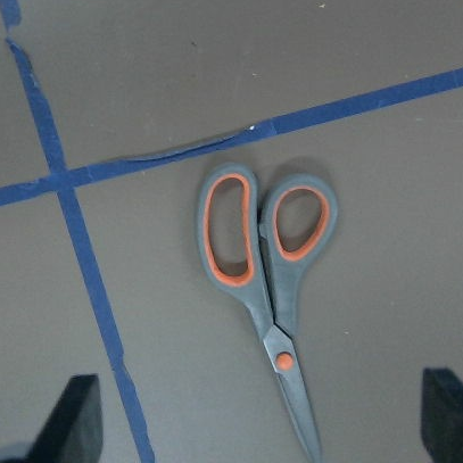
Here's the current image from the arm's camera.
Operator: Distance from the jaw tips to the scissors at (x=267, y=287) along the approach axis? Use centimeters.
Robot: 13.9 centimeters
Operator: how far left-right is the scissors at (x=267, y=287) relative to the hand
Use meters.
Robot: 0.015 meters right
